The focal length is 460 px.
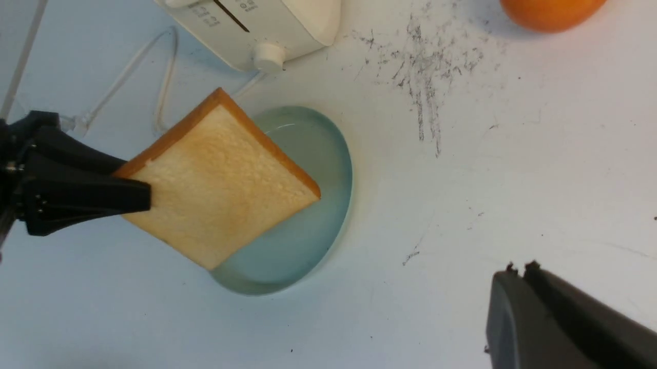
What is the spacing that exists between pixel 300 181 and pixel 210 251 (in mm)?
101

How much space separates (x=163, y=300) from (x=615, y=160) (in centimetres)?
45.1

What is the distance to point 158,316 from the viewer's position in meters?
0.510

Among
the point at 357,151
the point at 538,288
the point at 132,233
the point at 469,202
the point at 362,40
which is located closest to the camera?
the point at 538,288

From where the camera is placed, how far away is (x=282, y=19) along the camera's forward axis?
0.419 meters

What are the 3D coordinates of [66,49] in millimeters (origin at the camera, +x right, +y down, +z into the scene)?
(-504, -265, 865)

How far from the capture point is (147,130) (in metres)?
0.636

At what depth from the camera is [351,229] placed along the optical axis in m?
0.410

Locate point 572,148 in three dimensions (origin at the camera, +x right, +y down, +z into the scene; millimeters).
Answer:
(165, -32, 332)

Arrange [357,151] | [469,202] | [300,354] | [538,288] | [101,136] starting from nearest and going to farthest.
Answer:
[538,288]
[469,202]
[300,354]
[357,151]
[101,136]

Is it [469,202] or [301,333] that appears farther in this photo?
[301,333]

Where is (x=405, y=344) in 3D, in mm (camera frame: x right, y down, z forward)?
(51, 115, 353)

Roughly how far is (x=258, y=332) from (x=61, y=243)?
15.78 inches

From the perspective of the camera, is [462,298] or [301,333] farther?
[301,333]

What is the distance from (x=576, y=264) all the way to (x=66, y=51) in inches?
36.02

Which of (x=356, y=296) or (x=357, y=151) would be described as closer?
(x=356, y=296)

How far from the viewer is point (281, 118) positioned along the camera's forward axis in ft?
1.579

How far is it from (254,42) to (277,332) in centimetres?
27.5

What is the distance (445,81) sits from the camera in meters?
0.404

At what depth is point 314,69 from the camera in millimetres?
495

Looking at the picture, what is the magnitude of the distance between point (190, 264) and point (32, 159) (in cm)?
22.6

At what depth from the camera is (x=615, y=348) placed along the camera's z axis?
0.264ft

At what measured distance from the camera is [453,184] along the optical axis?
0.372 m
